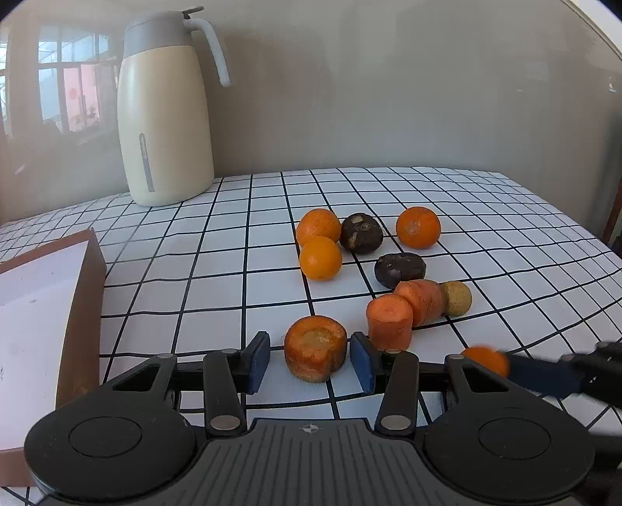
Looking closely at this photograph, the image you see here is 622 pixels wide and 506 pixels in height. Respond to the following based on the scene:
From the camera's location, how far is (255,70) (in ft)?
1.211

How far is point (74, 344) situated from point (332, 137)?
456 millimetres

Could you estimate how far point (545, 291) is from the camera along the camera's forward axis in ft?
0.674

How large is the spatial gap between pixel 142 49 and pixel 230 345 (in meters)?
0.363

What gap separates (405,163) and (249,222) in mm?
339

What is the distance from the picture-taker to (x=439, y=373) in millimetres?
87

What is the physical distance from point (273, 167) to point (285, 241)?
0.789 feet

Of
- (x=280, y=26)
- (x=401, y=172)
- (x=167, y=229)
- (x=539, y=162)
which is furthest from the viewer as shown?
(x=539, y=162)

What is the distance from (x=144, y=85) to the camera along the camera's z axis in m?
0.261

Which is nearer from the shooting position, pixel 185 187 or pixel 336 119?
pixel 185 187

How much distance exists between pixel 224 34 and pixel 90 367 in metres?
0.462

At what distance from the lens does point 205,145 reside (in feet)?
1.187

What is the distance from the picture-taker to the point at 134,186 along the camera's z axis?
0.335 m

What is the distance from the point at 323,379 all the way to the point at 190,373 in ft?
0.266

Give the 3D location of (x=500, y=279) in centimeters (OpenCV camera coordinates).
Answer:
(17.4, 1.1, 22.4)

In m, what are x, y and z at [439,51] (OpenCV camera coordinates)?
(0.232, -0.387, 0.373)

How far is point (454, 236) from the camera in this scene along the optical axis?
0.937 feet

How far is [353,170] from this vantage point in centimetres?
45.6

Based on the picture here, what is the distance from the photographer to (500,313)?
190mm

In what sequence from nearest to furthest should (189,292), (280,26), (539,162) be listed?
(189,292) → (280,26) → (539,162)

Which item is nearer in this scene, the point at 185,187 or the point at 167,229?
the point at 167,229

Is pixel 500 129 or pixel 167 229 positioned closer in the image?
pixel 167 229

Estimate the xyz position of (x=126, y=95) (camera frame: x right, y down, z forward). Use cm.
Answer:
(-23.5, -21.9, 26.6)
